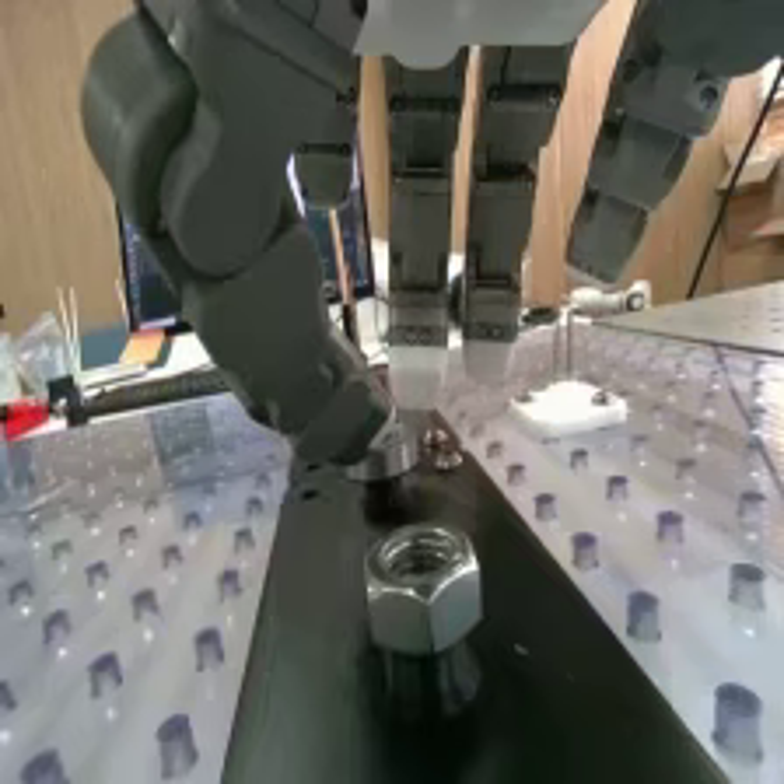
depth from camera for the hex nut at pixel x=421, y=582 8 centimeters
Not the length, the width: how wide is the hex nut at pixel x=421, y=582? 2 centimeters
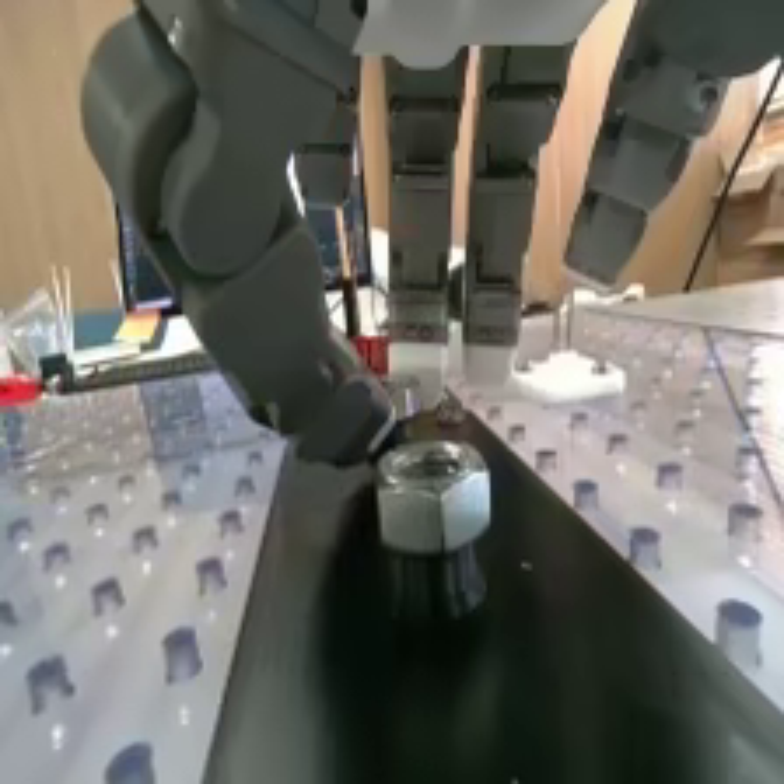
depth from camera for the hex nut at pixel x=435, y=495 7 centimeters
